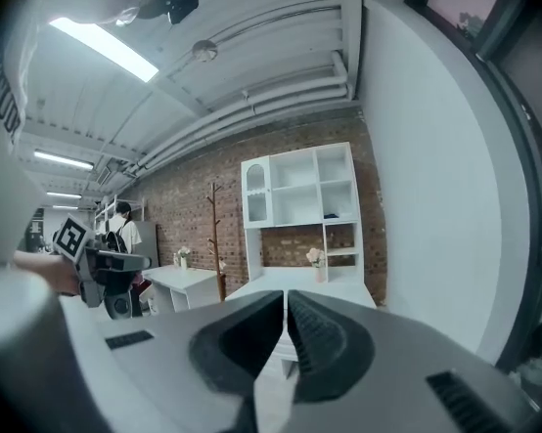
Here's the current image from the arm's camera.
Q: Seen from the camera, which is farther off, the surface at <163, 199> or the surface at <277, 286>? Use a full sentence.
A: For the surface at <163, 199> versus the surface at <277, 286>, the deeper object is the surface at <163, 199>.
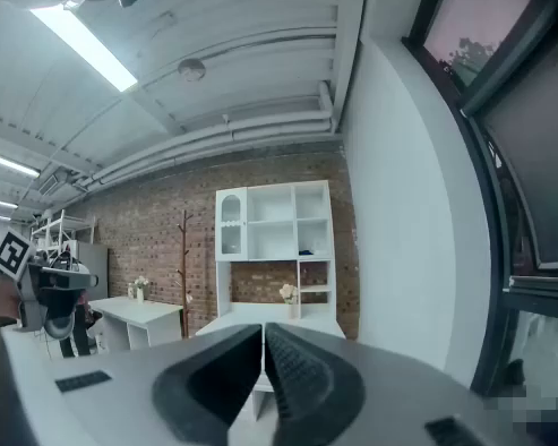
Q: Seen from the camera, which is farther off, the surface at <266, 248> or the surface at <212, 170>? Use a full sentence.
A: For the surface at <266, 248> versus the surface at <212, 170>, the deeper object is the surface at <212, 170>.
